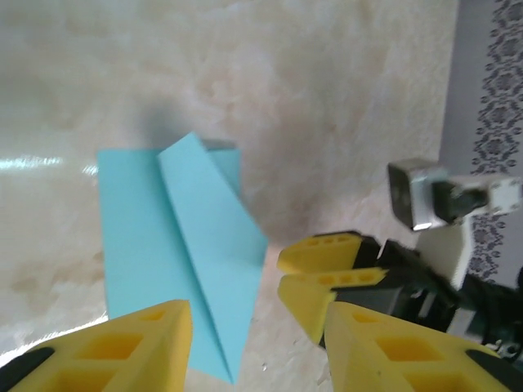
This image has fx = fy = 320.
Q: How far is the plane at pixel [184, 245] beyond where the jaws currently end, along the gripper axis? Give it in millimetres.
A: 102 millimetres.
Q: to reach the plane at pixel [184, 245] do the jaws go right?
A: No.
